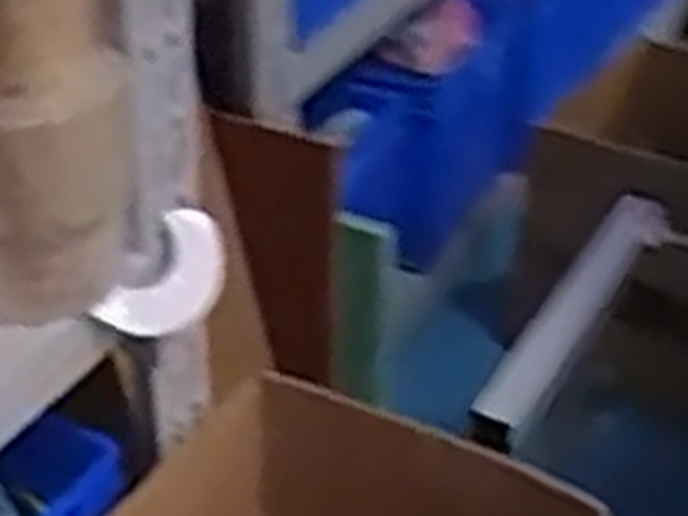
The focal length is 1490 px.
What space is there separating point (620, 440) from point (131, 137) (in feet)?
3.05

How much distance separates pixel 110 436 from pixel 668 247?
28.95 inches

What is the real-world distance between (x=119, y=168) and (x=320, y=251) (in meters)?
0.48

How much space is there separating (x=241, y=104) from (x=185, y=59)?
0.38m

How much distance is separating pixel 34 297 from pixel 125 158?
0.454ft

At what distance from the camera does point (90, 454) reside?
147.0 cm

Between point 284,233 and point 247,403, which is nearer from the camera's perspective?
point 247,403

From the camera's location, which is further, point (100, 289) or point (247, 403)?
point (247, 403)

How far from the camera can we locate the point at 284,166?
64.69 inches

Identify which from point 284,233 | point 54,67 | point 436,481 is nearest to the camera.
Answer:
point 54,67

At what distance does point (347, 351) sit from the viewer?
1668 millimetres

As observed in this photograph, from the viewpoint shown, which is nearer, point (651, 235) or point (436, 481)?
point (436, 481)

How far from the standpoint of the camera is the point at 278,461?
147.2cm

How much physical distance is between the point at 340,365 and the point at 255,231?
7.05 inches

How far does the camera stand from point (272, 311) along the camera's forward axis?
1.71 meters

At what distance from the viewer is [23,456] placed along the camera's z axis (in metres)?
1.48

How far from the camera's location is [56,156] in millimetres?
1135

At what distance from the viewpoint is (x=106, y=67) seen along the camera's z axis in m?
1.17

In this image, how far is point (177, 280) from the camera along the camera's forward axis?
51.62 inches

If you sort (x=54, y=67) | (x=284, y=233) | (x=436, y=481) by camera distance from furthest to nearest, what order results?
(x=284, y=233) > (x=436, y=481) > (x=54, y=67)

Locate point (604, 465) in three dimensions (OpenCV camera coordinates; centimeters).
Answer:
(33.0, 26.4, 192.9)

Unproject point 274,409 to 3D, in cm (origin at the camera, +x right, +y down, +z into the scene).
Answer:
(-6.9, 15.0, 148.0)

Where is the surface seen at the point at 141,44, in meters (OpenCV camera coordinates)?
(-0.165, -0.174, 1.206)
